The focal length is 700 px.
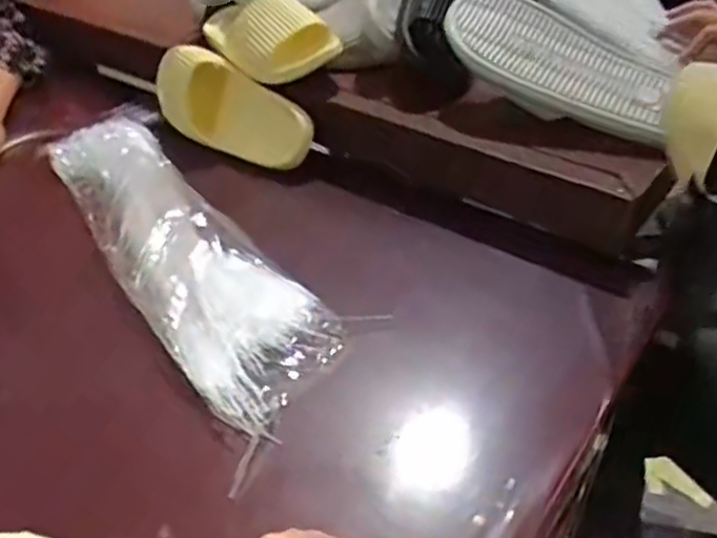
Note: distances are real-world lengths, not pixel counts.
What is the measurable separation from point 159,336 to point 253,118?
32.6 cm

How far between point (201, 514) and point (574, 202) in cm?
45.9

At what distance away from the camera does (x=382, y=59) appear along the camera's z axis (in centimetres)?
82.3

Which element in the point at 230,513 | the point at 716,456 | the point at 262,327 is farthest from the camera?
the point at 716,456

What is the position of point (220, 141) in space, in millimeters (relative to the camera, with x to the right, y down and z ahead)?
(-167, -154, 842)

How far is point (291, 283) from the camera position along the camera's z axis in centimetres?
61.8

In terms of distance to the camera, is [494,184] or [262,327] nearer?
[262,327]

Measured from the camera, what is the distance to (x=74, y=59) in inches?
39.97

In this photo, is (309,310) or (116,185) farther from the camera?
(116,185)

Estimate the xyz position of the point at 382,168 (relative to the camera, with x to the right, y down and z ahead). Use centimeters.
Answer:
(2.8, -11.9, 82.8)

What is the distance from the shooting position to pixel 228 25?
0.860 m

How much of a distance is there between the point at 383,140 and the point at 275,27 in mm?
188

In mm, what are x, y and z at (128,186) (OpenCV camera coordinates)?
(-249, -90, 757)

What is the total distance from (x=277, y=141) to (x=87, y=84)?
1.227ft

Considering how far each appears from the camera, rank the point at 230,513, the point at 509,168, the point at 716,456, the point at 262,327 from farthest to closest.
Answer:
the point at 716,456, the point at 509,168, the point at 262,327, the point at 230,513

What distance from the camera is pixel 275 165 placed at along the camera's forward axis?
827 mm

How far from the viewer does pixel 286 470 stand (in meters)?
0.519

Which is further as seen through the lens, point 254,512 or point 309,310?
point 309,310

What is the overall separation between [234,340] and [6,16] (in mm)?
795

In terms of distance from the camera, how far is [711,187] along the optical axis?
569 mm

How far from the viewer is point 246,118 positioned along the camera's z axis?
81.6 centimetres

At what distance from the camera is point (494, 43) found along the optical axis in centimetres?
77.1

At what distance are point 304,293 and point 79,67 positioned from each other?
2.049 ft
